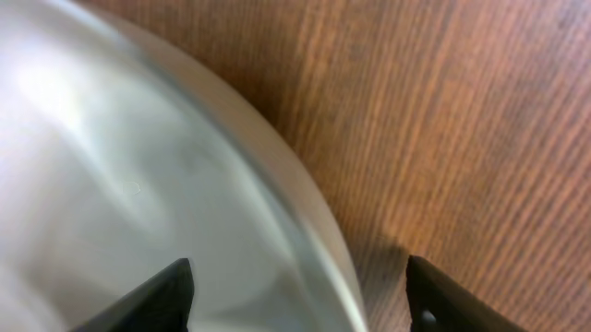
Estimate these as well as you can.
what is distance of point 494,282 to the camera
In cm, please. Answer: 9.3
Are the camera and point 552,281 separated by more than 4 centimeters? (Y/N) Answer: Y
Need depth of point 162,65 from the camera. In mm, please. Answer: 89
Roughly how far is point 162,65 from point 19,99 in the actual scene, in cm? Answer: 5.9
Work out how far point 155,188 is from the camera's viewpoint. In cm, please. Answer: 10.5
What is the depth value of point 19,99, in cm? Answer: 10.4
